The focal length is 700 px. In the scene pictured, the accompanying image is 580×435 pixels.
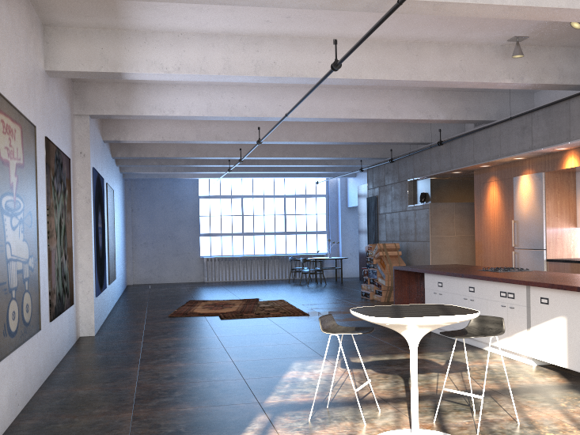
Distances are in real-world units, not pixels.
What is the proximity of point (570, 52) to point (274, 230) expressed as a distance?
16.3 m

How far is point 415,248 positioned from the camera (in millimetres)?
15454

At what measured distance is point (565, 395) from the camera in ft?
20.5

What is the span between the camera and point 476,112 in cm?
1229

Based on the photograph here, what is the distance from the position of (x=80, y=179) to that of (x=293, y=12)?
4968mm

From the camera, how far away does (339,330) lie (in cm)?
587

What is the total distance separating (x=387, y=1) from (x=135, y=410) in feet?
13.6

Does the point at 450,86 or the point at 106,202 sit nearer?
the point at 450,86

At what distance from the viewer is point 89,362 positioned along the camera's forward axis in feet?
28.3

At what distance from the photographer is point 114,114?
11.1m

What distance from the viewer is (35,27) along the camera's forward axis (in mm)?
7612

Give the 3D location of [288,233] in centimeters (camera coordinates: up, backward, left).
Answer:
(-58, -2504, 5)

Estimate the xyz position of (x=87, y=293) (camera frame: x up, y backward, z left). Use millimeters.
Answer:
(-1191, -11068, 3181)

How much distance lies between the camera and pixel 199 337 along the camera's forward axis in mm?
10601

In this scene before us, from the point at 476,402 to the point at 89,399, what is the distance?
11.7 ft

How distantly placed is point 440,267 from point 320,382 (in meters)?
4.33

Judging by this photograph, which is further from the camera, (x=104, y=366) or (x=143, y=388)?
(x=104, y=366)

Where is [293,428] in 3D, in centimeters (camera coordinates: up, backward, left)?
(-164, -540, -3)

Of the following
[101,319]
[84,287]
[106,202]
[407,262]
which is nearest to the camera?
[84,287]

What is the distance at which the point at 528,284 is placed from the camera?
24.3ft

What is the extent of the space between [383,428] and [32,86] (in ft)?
16.2

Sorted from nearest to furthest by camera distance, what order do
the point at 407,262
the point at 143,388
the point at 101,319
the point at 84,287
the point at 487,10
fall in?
the point at 487,10, the point at 143,388, the point at 84,287, the point at 101,319, the point at 407,262

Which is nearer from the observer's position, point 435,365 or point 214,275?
point 435,365
